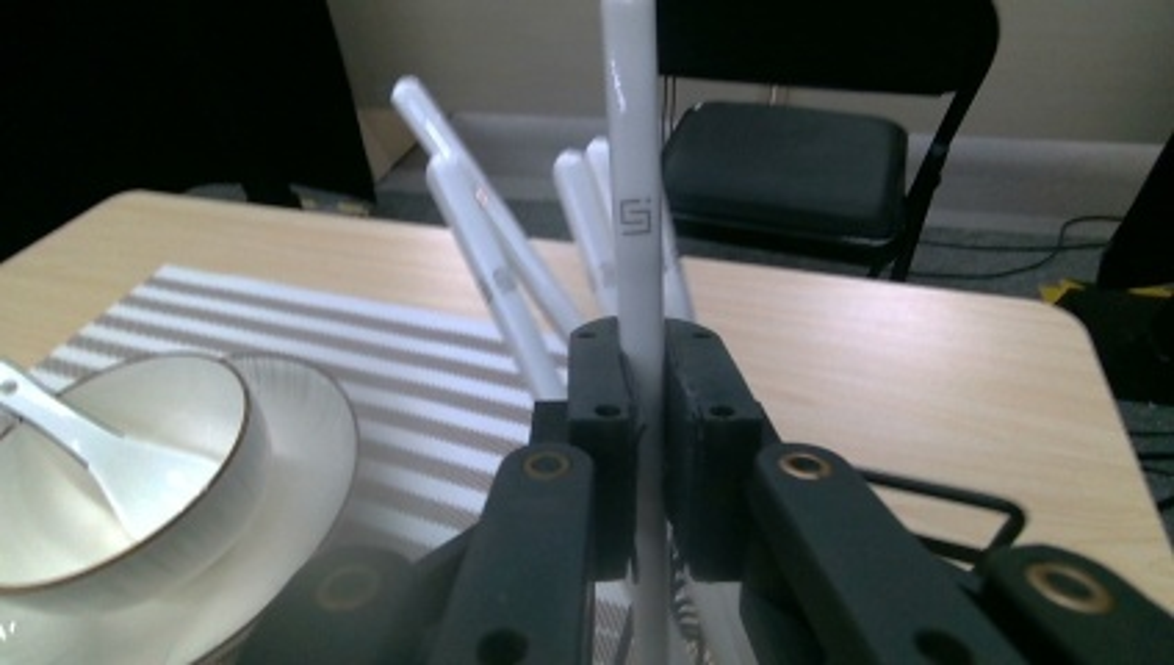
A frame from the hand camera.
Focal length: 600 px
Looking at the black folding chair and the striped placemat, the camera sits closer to the striped placemat.
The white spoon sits 27.1 centimetres from the camera.
